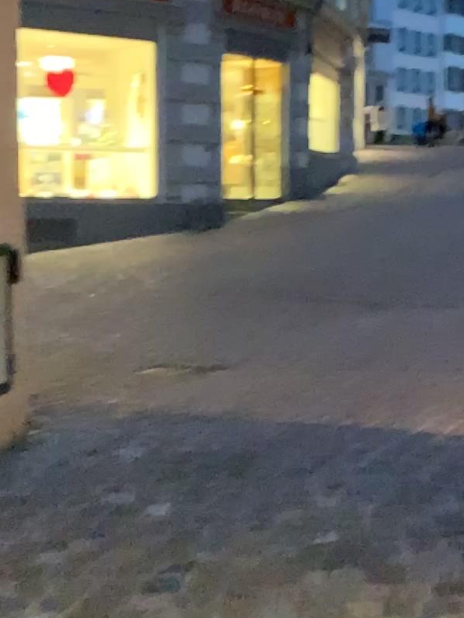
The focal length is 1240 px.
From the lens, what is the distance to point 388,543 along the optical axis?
3.46m

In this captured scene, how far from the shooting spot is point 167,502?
3957 mm

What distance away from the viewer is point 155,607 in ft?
10.2

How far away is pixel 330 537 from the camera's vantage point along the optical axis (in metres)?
3.54

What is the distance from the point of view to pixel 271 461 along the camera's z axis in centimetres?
435
